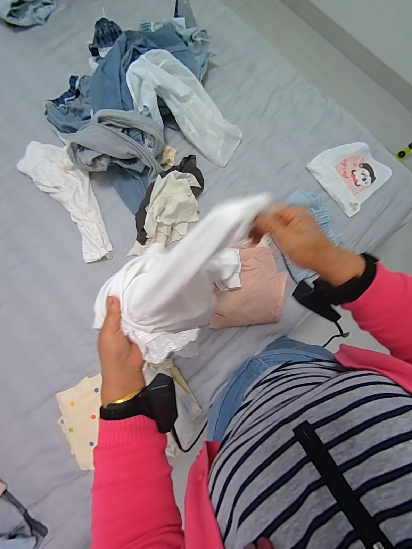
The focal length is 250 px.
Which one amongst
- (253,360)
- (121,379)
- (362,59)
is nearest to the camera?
(121,379)

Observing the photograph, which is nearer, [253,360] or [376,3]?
[253,360]

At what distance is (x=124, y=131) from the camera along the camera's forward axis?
74.1 centimetres

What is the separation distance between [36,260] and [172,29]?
2.936 ft

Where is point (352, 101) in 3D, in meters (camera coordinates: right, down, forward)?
(0.977, -1.149, 1.624)

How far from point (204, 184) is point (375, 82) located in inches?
59.94

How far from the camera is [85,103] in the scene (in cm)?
84.4

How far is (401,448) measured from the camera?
17.7 cm

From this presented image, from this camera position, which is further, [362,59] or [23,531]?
[362,59]

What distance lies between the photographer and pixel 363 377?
231mm

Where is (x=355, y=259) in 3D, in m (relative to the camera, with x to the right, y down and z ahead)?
(0.179, -0.018, 0.296)

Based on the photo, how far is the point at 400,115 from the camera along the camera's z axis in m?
1.48

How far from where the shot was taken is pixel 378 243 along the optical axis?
0.82m

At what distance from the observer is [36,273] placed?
2.590 feet

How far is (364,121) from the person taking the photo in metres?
1.62

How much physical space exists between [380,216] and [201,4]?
3.483ft

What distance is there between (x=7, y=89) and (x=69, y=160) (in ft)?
1.47

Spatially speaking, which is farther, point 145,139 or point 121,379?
point 145,139

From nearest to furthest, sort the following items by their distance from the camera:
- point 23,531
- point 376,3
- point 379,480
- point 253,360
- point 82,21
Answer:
1. point 379,480
2. point 253,360
3. point 23,531
4. point 82,21
5. point 376,3

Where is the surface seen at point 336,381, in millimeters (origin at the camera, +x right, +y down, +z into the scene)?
(127, 105, 244)

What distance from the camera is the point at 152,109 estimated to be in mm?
727

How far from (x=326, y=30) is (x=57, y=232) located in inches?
79.35

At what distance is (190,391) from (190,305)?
1.373 ft
